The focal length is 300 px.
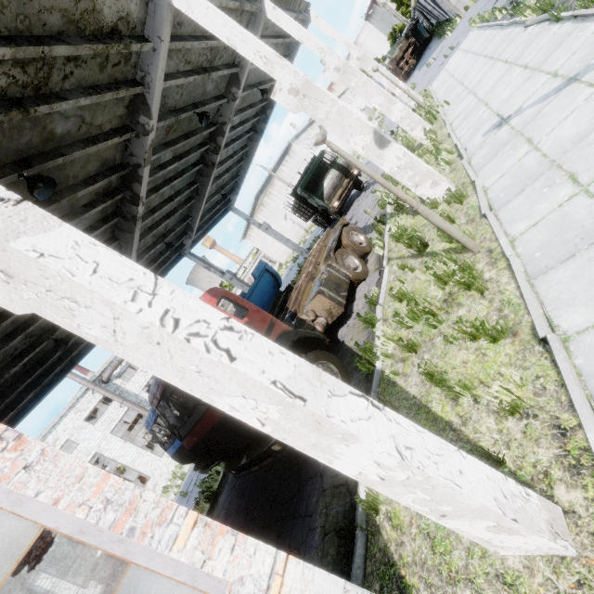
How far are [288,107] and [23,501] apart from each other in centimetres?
790

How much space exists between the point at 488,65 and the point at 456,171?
18.9 feet

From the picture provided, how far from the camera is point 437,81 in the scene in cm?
1706

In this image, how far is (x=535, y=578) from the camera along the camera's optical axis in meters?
2.25

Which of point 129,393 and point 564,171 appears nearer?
point 564,171

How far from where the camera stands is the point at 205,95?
1144 cm

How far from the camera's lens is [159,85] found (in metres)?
7.61

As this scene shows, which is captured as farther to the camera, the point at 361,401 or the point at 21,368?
the point at 21,368

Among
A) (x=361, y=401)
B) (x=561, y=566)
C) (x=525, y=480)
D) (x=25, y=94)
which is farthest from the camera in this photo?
(x=25, y=94)

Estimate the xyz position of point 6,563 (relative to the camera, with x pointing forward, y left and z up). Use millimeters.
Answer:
(6648, 6513, -5973)

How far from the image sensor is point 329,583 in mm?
2607

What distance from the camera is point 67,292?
1.67 metres

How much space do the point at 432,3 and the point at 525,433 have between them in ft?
122

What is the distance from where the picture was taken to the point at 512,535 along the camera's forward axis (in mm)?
2205

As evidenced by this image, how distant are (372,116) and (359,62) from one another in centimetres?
4227

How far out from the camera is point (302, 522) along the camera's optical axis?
211 inches

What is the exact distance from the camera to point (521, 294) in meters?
3.80

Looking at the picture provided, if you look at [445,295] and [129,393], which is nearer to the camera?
[445,295]

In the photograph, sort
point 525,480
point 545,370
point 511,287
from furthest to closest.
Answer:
point 511,287 → point 545,370 → point 525,480

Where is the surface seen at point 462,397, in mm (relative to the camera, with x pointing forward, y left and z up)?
(3518, -1962, -1193)

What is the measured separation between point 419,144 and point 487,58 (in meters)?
3.28

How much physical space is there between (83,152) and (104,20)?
2681 mm

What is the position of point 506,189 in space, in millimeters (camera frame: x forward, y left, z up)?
(5320, -3749, 1920)
